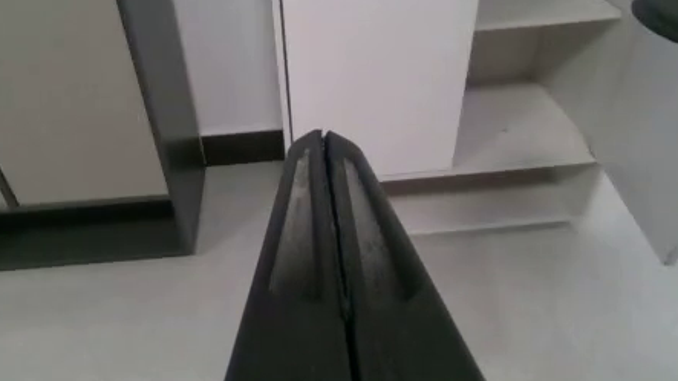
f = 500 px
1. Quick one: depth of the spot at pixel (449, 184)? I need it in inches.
36.4 inches.
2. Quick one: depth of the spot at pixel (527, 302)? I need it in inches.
30.8 inches.
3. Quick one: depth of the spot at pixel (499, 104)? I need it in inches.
34.9 inches.
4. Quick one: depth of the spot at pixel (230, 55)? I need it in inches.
34.5 inches.
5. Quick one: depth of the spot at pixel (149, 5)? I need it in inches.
25.5 inches.
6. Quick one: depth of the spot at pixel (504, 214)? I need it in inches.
35.0 inches.
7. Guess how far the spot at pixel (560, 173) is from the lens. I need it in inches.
35.7 inches.
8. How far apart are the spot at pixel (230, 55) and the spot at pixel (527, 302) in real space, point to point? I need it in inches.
25.0 inches.
